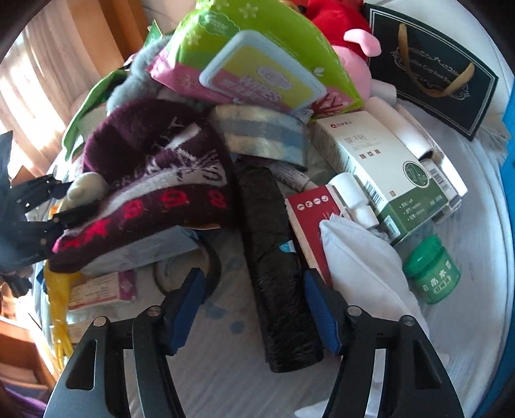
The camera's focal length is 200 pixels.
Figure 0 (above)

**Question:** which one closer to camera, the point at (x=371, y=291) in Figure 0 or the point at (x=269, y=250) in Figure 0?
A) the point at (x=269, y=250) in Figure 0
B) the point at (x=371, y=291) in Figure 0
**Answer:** B)

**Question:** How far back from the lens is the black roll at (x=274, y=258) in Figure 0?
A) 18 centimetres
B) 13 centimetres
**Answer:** B)

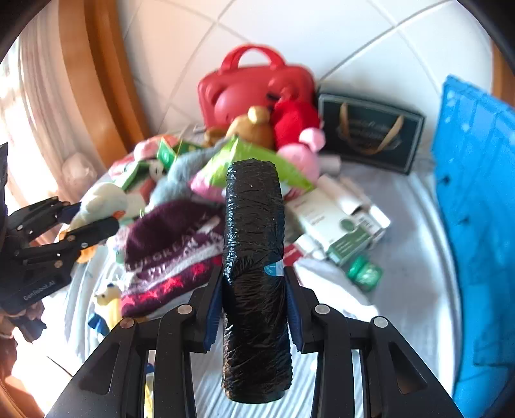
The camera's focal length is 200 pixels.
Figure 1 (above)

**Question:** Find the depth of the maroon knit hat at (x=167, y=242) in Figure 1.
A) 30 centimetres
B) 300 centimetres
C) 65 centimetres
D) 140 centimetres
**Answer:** A)

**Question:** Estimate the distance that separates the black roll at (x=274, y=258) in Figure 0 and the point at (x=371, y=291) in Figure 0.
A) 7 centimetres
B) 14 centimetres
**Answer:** A)

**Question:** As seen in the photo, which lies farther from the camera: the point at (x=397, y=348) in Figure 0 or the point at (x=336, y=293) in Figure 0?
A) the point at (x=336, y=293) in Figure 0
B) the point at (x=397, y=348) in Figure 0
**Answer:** A)

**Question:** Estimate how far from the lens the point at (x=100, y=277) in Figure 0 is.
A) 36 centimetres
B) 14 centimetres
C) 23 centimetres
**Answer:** B)

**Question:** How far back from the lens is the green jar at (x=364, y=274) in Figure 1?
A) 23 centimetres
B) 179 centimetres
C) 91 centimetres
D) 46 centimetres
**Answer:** A)

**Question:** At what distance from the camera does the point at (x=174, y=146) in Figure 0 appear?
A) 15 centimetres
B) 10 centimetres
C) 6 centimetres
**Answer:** A)

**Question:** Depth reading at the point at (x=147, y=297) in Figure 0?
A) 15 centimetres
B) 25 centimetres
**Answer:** A)

